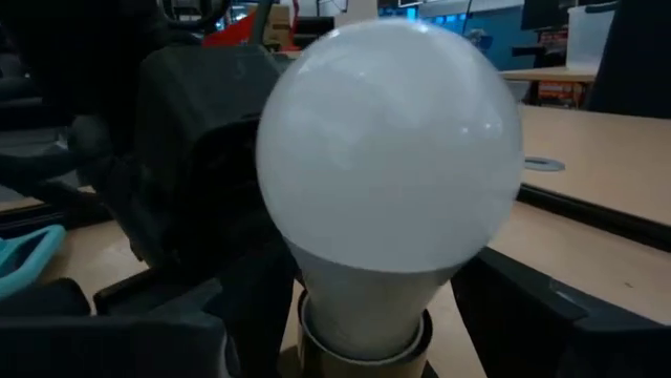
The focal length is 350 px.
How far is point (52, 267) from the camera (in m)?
0.347
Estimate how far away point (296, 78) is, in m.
0.065
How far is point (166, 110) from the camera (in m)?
0.099
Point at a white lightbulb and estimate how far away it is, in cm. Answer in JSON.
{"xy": [388, 158], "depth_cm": 5.8}
